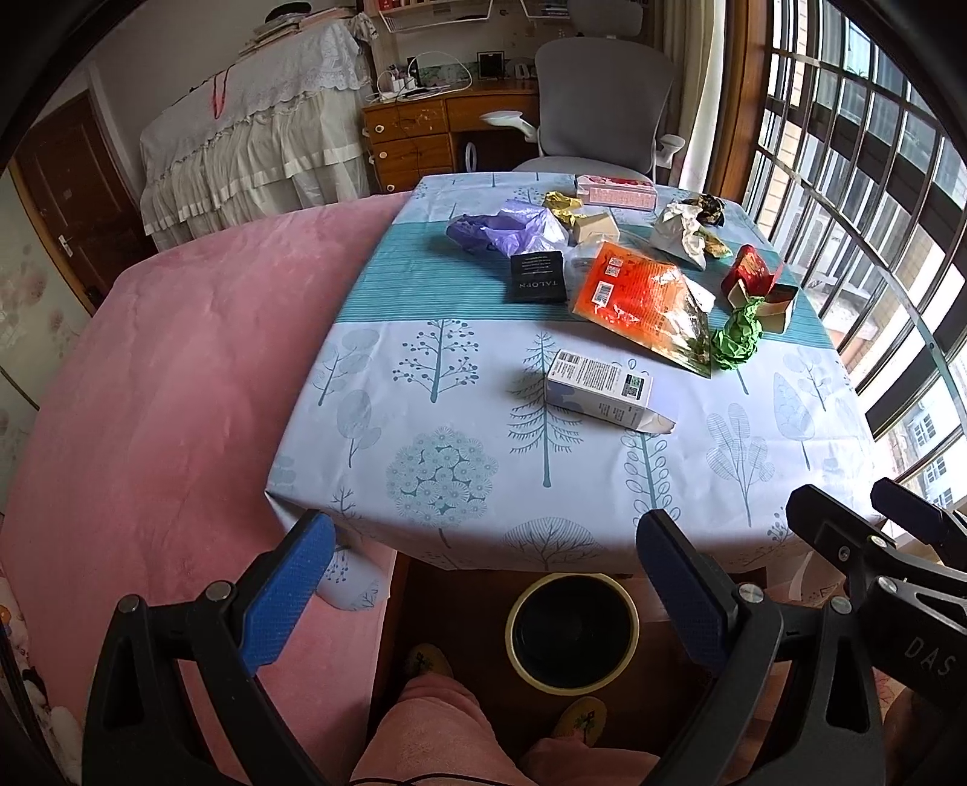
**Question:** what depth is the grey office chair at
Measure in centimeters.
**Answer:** 88.9

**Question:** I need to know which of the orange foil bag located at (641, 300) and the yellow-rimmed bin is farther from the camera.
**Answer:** yellow-rimmed bin

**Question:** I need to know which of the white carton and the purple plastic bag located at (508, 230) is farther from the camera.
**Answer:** purple plastic bag

